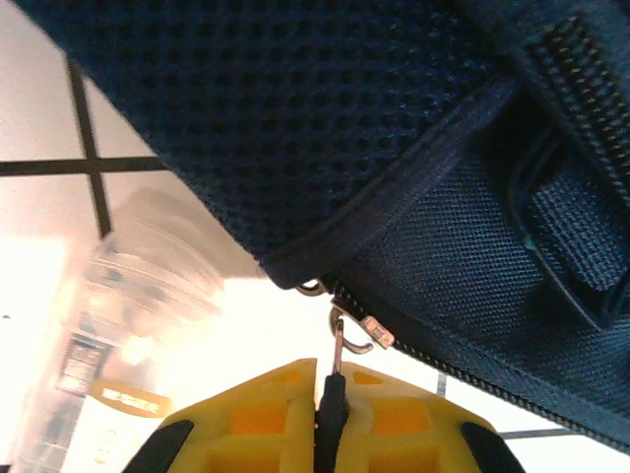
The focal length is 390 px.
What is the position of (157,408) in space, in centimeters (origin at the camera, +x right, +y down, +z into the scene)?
(-4.4, 4.7, 10.8)

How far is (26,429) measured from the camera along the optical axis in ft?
0.388

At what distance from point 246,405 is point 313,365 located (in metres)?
0.021

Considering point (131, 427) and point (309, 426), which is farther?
point (131, 427)

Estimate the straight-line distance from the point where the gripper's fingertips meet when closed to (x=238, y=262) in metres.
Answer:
0.041

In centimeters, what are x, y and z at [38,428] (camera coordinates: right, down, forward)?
(-8.2, 5.6, 11.5)

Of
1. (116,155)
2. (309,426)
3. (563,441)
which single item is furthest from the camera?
(563,441)

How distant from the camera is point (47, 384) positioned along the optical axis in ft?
0.368

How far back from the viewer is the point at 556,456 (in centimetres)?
14.3

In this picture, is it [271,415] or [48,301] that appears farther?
[48,301]

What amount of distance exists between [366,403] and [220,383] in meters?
0.069

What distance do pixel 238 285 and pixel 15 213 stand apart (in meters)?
0.064

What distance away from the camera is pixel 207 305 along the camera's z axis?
11.7 cm

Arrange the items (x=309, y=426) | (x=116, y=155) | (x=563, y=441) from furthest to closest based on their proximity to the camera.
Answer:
(x=563, y=441)
(x=116, y=155)
(x=309, y=426)

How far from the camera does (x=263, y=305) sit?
118 millimetres

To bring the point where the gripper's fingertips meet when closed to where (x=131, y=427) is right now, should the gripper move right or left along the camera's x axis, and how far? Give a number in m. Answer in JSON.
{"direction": "left", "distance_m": 0.052}

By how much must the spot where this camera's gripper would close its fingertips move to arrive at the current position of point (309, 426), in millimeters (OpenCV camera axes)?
(-2, -4, -31)

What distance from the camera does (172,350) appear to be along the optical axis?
0.118 metres

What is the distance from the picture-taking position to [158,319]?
113 millimetres

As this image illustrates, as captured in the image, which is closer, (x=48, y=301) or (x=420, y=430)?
(x=420, y=430)

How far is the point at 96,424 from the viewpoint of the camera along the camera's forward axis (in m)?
0.106

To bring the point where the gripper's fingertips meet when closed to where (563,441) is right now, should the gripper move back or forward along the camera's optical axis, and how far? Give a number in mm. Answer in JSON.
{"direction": "forward", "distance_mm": 47}

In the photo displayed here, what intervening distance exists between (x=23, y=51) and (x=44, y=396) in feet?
0.310

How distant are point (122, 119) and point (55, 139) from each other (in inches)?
0.74

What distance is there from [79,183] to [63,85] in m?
0.025

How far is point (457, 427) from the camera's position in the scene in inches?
2.46

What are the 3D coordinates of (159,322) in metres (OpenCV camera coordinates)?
(-0.045, 0.024, 0.113)
